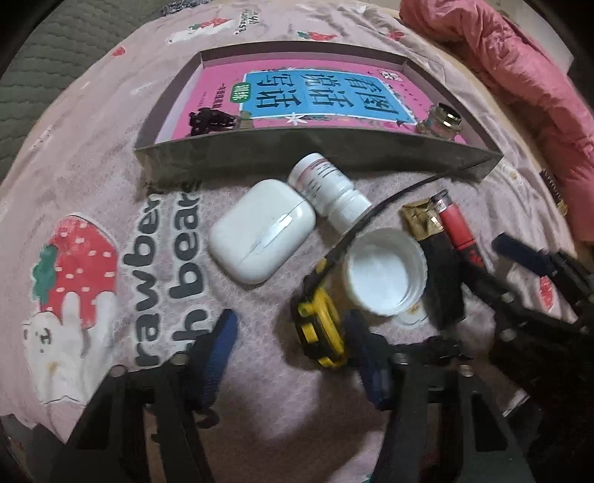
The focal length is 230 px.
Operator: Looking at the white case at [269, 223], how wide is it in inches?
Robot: 2.3
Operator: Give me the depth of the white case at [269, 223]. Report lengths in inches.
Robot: 4.7
